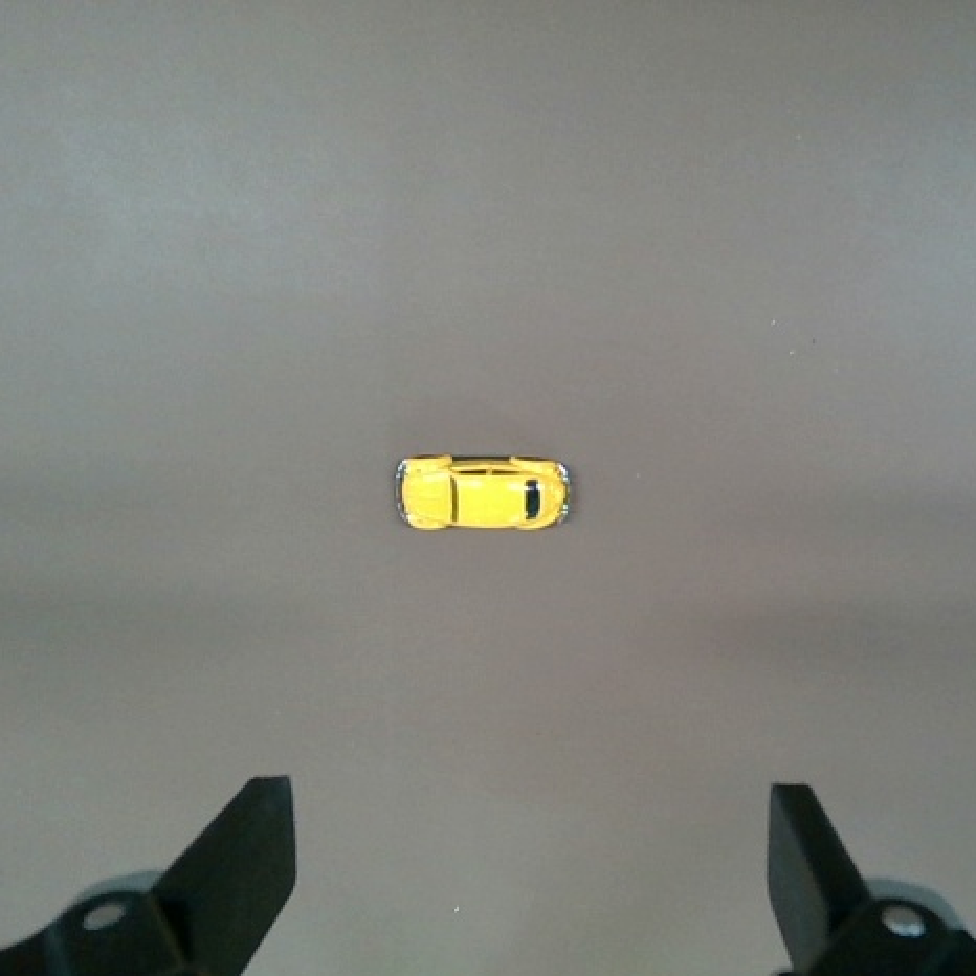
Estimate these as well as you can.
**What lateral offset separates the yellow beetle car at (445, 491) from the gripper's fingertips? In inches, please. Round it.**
left by 3 in

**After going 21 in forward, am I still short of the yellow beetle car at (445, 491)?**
no

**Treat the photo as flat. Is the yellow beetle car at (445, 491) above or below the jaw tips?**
above

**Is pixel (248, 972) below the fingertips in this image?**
yes

